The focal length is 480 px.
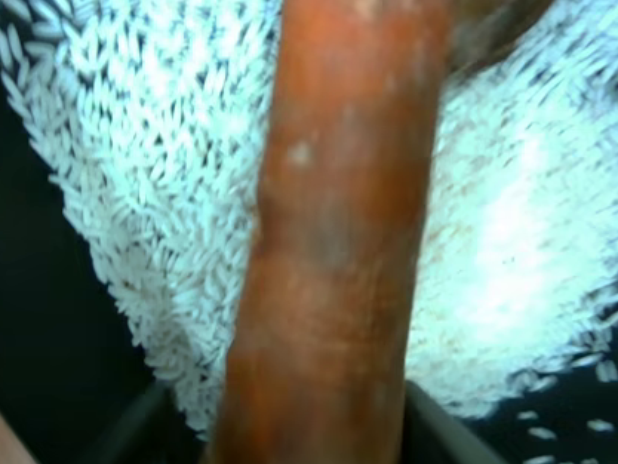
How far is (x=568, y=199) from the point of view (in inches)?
4.52

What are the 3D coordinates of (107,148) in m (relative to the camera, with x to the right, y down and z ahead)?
(-0.045, -0.018, 0.105)

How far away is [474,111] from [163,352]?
0.312 ft

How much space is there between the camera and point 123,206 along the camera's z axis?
11.0 cm

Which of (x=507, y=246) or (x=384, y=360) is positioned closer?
(x=384, y=360)

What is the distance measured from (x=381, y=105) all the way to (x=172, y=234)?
61 millimetres

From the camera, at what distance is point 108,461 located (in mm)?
61

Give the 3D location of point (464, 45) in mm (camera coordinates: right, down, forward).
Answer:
(30, -36, 93)

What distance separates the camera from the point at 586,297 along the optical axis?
0.125 metres

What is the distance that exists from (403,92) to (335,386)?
0.047 meters

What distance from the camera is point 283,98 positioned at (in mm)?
78

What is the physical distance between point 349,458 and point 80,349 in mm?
69

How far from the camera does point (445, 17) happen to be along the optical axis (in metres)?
0.077

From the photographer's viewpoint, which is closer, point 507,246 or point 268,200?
point 268,200

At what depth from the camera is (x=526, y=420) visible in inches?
5.52

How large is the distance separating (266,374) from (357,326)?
1.7 centimetres

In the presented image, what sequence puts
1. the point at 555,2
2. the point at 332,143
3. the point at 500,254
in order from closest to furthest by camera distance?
1. the point at 332,143
2. the point at 555,2
3. the point at 500,254

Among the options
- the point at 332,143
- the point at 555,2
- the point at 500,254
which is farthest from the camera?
the point at 500,254

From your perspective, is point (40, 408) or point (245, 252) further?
point (245, 252)

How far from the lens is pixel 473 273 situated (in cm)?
12.0

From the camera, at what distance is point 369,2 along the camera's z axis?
0.237 ft

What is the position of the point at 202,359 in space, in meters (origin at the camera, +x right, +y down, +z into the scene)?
(-0.028, 0.034, 0.126)

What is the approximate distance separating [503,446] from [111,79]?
0.145m
